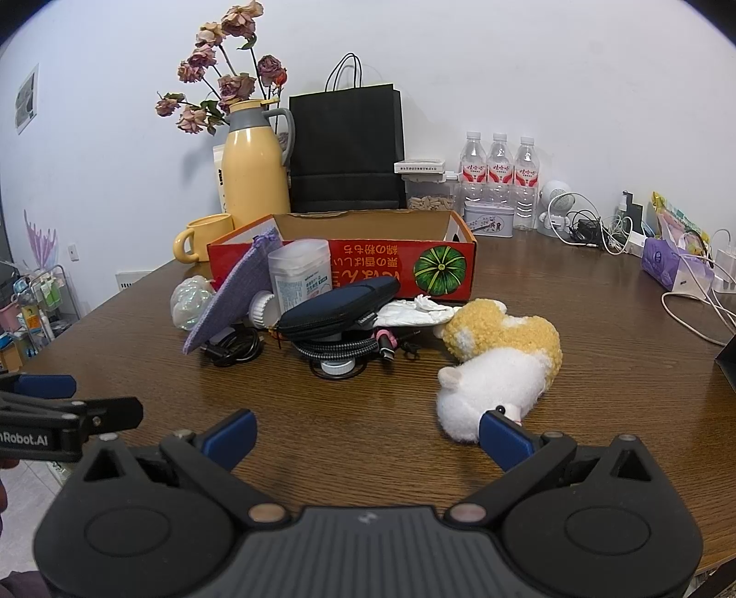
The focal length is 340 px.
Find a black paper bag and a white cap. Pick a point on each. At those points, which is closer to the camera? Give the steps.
Black paper bag: pixel (348, 144), depth ≈ 67.0 cm
White cap: pixel (264, 314), depth ≈ 34.1 cm
Comparison: 34.1 < 67.0
Answer: white cap
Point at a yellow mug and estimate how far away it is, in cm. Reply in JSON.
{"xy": [203, 231], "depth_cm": 58.4}
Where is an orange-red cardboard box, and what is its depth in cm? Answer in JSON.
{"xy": [428, 250], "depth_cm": 36.4}
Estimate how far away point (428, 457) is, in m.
0.209
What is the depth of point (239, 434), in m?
0.117
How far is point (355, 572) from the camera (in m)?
0.041
